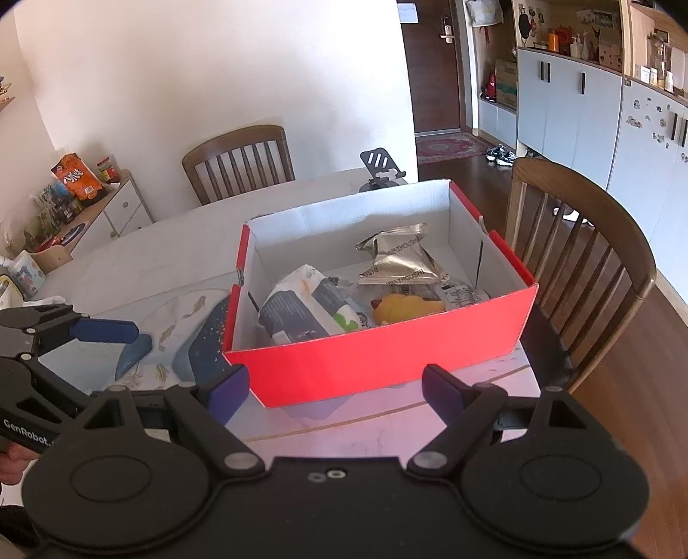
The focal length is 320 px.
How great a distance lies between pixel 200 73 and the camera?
954 mm

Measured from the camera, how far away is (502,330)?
0.911 feet

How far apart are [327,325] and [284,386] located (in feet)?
0.234

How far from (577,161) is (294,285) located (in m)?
2.157

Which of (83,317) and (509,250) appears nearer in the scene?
(83,317)

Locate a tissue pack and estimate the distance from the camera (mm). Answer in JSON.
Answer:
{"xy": [301, 308], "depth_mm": 327}

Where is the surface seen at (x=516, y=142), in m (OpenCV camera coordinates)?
(1.463, -1.248, 2.124)

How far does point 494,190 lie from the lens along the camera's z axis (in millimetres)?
1939

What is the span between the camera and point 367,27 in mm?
929

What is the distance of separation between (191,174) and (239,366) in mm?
1319

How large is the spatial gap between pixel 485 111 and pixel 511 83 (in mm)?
518

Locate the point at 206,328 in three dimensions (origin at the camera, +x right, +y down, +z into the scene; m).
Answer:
(-0.189, 0.047, 0.434)

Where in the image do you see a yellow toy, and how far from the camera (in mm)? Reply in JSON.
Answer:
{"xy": [404, 308], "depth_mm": 309}

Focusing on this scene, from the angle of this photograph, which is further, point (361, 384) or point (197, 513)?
point (361, 384)

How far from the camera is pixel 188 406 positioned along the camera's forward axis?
7.4 centimetres

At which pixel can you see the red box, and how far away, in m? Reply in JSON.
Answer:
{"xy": [379, 357], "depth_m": 0.275}

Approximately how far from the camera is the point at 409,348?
0.886 ft

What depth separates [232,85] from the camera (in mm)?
1024

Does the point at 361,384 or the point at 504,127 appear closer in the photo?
the point at 361,384

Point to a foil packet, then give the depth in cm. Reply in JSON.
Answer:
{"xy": [400, 258], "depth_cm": 33.6}

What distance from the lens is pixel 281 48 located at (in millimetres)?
954
